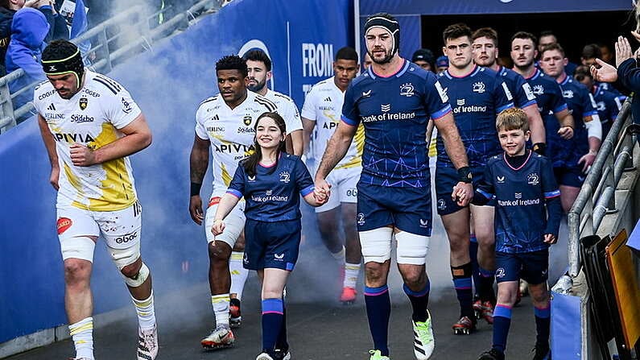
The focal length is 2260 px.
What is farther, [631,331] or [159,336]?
[159,336]

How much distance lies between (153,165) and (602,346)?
724 centimetres

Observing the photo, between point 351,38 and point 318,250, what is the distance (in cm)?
465

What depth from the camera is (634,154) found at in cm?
1816

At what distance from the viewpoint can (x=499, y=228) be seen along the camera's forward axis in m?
14.9

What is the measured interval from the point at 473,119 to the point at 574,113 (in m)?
4.47

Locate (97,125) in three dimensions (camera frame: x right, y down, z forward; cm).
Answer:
(-141, -35, 1434)

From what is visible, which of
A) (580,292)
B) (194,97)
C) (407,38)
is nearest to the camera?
(580,292)

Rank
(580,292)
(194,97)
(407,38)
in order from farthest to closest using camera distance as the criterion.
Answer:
1. (407,38)
2. (194,97)
3. (580,292)

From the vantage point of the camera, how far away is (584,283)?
13.0m

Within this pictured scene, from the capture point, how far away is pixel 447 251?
24.4 metres

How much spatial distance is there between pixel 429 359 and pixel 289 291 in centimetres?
600

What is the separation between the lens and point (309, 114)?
2077 centimetres

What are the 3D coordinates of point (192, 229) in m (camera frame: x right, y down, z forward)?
(-1.19, 0.46, 21.05)

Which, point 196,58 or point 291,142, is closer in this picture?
point 291,142

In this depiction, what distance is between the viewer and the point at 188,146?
2075 centimetres

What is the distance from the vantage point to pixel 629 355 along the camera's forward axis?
13.2 meters

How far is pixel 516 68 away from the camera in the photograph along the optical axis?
19.8 metres

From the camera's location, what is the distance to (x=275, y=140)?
15258mm

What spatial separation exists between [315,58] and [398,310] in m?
7.73

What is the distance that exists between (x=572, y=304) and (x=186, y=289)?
8863 mm

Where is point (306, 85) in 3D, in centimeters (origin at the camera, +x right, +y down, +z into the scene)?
(-15, -105, 2530)

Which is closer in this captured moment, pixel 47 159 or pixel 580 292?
pixel 580 292
